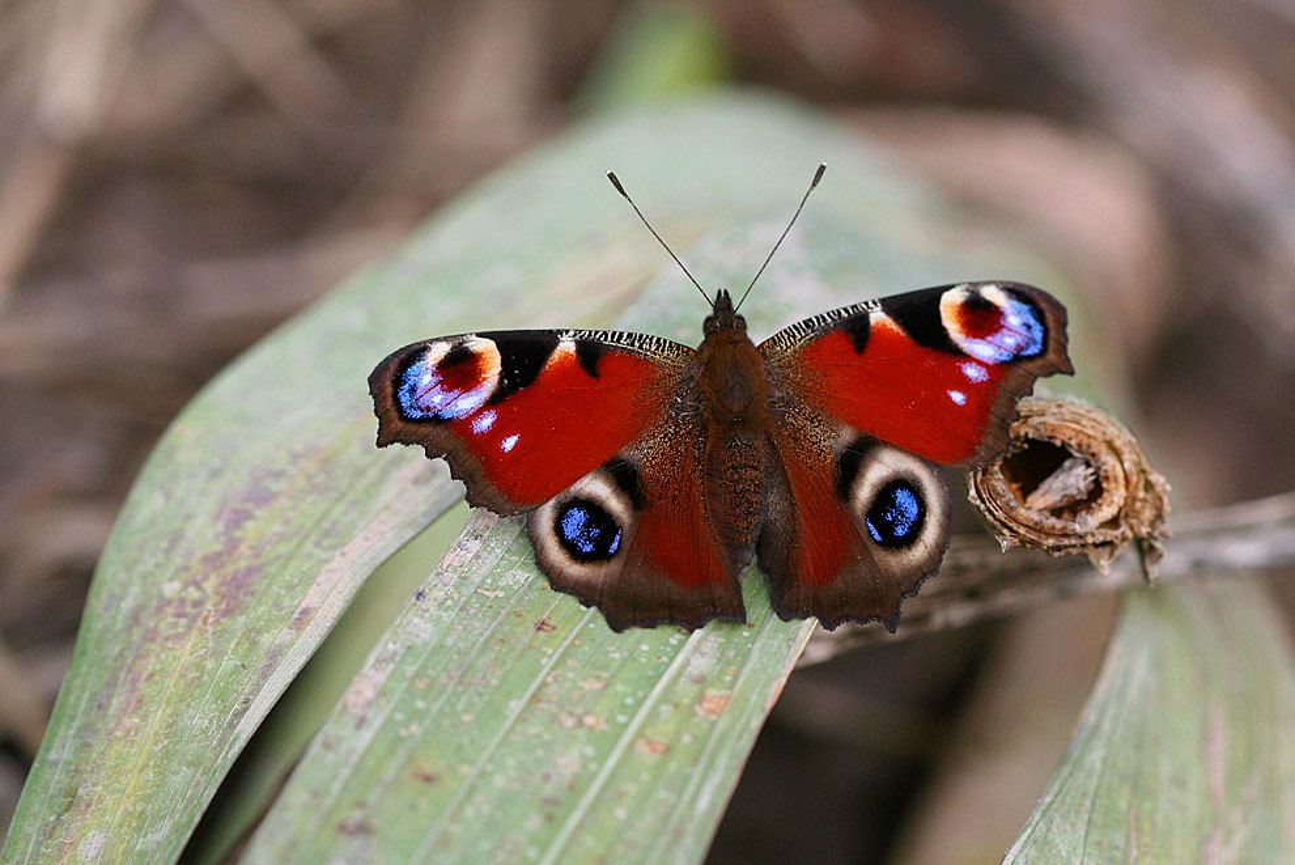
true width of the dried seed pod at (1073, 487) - 1.4 centimeters
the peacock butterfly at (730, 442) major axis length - 5.6 centimeters
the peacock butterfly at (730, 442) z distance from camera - 11.4 centimeters
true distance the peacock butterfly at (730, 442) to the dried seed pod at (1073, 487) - 2.7 centimeters
